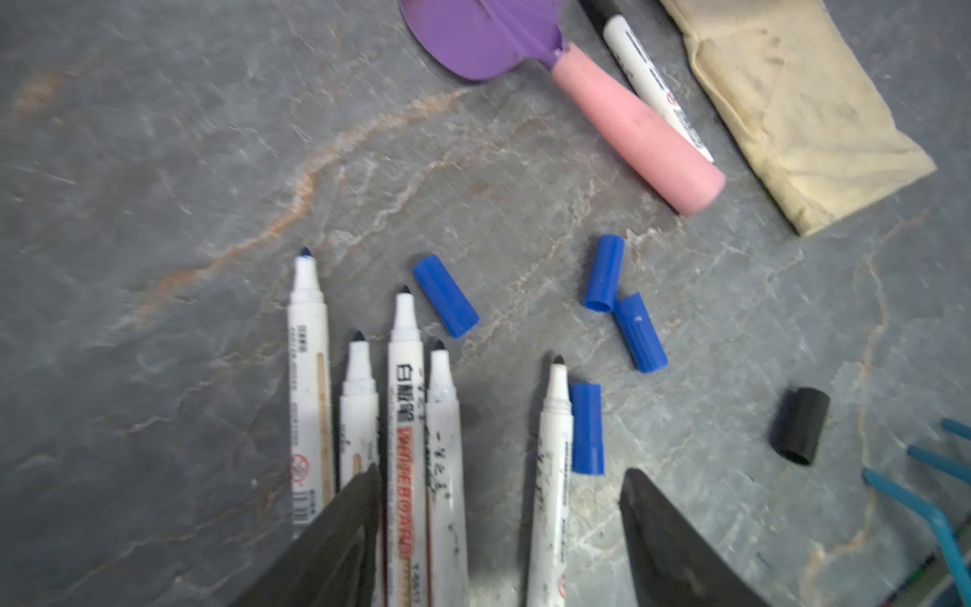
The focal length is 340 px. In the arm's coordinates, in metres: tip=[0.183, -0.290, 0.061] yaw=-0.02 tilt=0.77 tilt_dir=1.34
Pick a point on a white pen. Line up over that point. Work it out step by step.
White pen: at (446, 487)
Spot straight below the gripper: (468, 470)
Offset right in the picture: about -0.009 m
Offset up in the picture: about -0.004 m
Picture right, in the arm's axes = (cos(yaw), sin(yaw)) = (cos(-0.02), sin(-0.02)) = (1.000, -0.020)
Picture up, in the arm's axes = (-sin(yaw), cos(yaw)) = (0.020, 1.000)
Move = offset right * picture right + offset up * picture up = -0.009 * (1.000, -0.020) + (-0.004) * (0.020, 1.000) = (-0.009, -0.004) m
New position = tip + move = (0.183, -0.290) + (-0.009, -0.004) = (0.174, -0.294) m
Length of the move = sqrt((-0.009)^2 + (-0.004)^2) = 0.010 m
Lined up already (within 0.02 m)? 0.010 < 0.02, so yes
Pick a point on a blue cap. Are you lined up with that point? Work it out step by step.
Blue cap: at (460, 317)
Spot straight below the gripper: (468, 470)
Offset right in the picture: about -0.005 m
Offset up in the picture: about 0.056 m
Picture right, in the arm's axes = (cos(yaw), sin(yaw)) = (cos(-0.02), sin(-0.02)) = (1.000, -0.020)
Picture up, in the arm's axes = (-sin(yaw), cos(yaw)) = (0.020, 1.000)
Move = offset right * picture right + offset up * picture up = -0.005 * (1.000, -0.020) + 0.056 * (0.020, 1.000) = (-0.004, 0.056) m
New position = tip + move = (0.183, -0.290) + (-0.004, 0.056) = (0.179, -0.234) m
Length of the move = sqrt((-0.004)^2 + 0.056^2) = 0.056 m
Lined up (within 0.02 m)? 0.056 >= 0.02, so no
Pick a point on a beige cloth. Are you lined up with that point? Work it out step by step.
Beige cloth: at (804, 110)
Spot straight below the gripper: (468, 470)
Offset right in the picture: about 0.215 m
Offset up in the picture: about 0.193 m
Picture right, in the arm's axes = (cos(yaw), sin(yaw)) = (cos(-0.02), sin(-0.02)) = (1.000, -0.020)
Picture up, in the arm's axes = (-sin(yaw), cos(yaw)) = (0.020, 1.000)
Move = offset right * picture right + offset up * picture up = 0.215 * (1.000, -0.020) + 0.193 * (0.020, 1.000) = (0.219, 0.189) m
New position = tip + move = (0.183, -0.290) + (0.219, 0.189) = (0.402, -0.101) m
Length of the move = sqrt(0.219^2 + 0.189^2) = 0.289 m
Lined up (within 0.02 m)? 0.289 >= 0.02, so no
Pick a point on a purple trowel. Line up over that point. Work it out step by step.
Purple trowel: at (480, 36)
Spot straight below the gripper: (468, 470)
Offset right in the picture: about 0.000 m
Offset up in the picture: about 0.186 m
Picture right, in the arm's axes = (cos(yaw), sin(yaw)) = (cos(-0.02), sin(-0.02)) = (1.000, -0.020)
Picture up, in the arm's axes = (-sin(yaw), cos(yaw)) = (0.020, 1.000)
Move = offset right * picture right + offset up * picture up = 0.000 * (1.000, -0.020) + 0.186 * (0.020, 1.000) = (0.004, 0.186) m
New position = tip + move = (0.183, -0.290) + (0.004, 0.186) = (0.187, -0.104) m
Length of the move = sqrt(0.004^2 + 0.186^2) = 0.186 m
Lined up already (within 0.02 m)? 0.186 >= 0.02, so no
